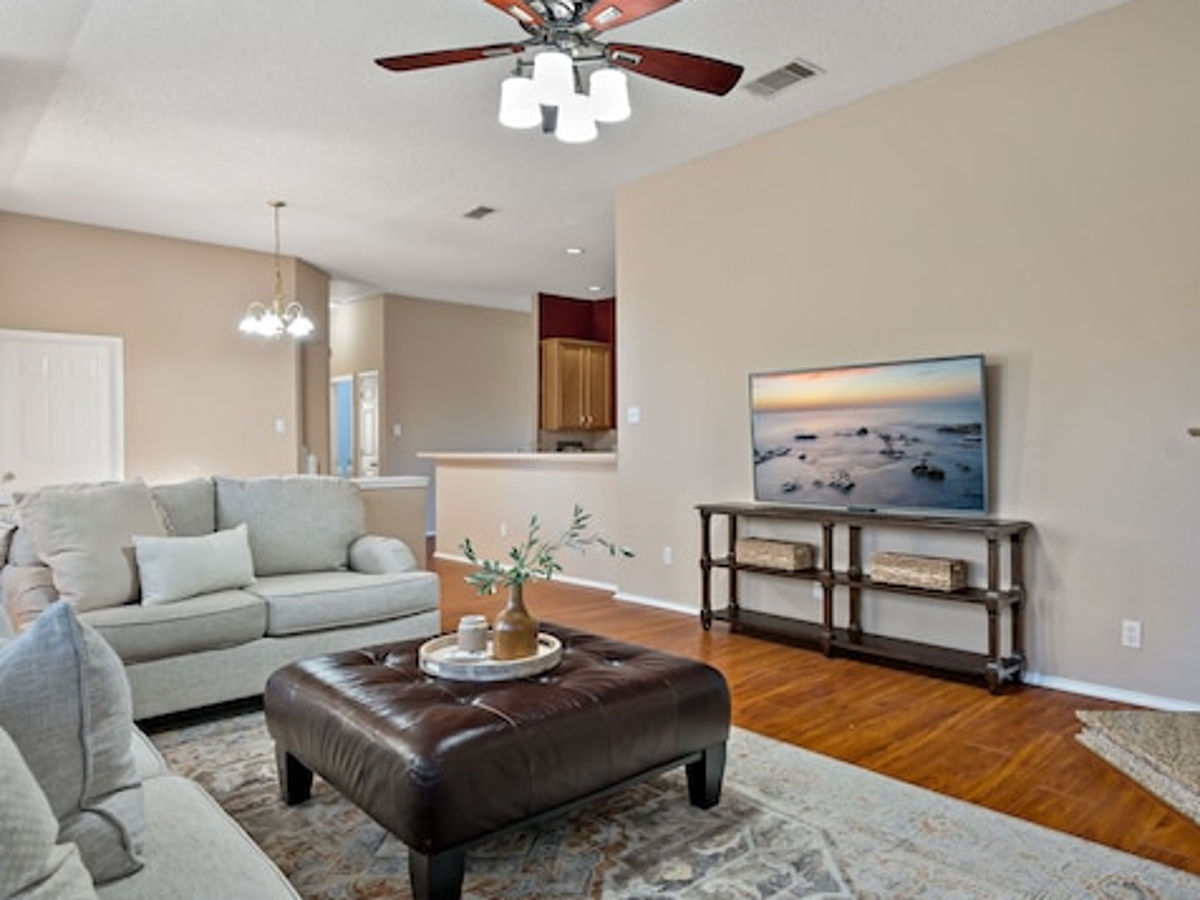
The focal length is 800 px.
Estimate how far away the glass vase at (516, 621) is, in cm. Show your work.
Opposite edges: (519, 583), (515, 660)
Actual size ≈ 22.9 cm
Apparent size = √((519 − 515)² + (660 − 583)²) = 77 px
Distance from the camera = focal length × actual size ÷ apparent size = 800 × 22.9 ÷ 77 = 237.9 cm
